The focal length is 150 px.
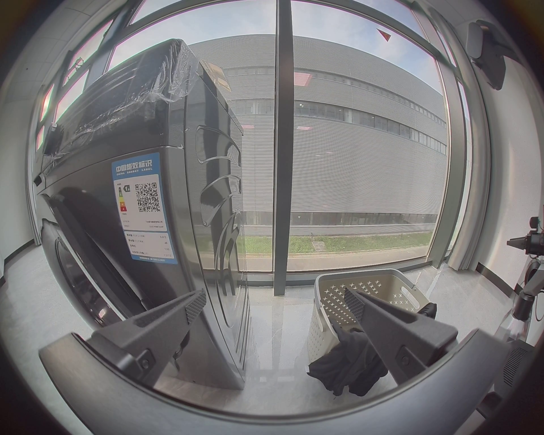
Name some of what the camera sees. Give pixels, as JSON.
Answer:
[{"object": "thin dark cable", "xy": [536, 307]}]

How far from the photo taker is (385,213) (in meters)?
0.832

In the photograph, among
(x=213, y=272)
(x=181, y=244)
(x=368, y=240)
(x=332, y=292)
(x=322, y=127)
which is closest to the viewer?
(x=181, y=244)

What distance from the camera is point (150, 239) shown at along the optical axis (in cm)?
12.1

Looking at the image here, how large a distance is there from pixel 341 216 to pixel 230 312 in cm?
77.8

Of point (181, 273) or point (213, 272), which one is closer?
point (181, 273)

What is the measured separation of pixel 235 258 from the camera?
0.355m

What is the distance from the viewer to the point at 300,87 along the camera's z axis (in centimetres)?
60.2

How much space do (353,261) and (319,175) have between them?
2.140 ft

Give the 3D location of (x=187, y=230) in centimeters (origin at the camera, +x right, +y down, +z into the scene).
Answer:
(-8.6, 1.4, 13.8)

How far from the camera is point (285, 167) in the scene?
587 millimetres

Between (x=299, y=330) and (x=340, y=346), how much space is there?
0.413m

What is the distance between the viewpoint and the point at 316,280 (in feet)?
1.473

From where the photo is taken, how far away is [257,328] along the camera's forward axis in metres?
0.595

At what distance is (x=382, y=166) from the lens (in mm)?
736

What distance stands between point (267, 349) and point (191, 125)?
0.752m

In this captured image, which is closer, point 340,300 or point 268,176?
point 340,300

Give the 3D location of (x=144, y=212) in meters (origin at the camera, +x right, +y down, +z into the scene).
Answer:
(-0.120, -0.005, 0.112)
